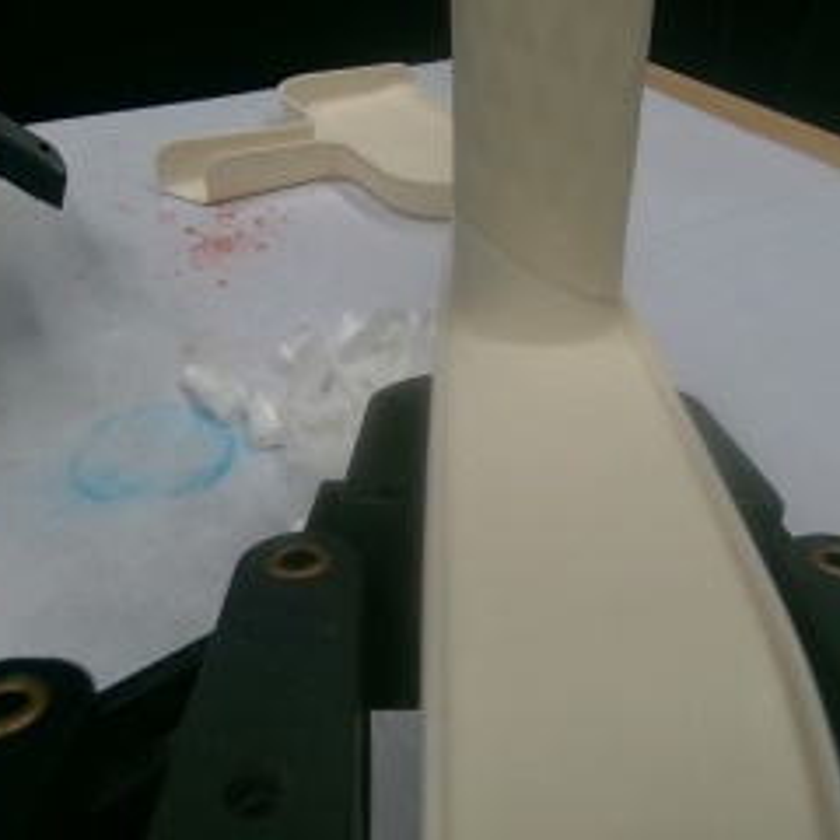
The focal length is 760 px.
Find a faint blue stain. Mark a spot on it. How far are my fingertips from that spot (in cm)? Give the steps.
Where the fingertips would meet: at (527, 478), depth ≈ 11.2 cm
Faint blue stain: at (155, 453), depth ≈ 23.2 cm
Forward = object depth − fingertip depth = 23.2 − 11.2 = 12.0 cm
Right of the fingertips ≈ -10.4 cm
Down from the fingertips ≈ 0.1 cm
Distance = √(forward² + right² + down²) = √(12.0² + (-10.4)² + 0.1²) = 15.9 cm
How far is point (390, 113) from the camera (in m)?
0.447
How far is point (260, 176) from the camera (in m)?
0.360
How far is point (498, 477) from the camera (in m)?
0.085
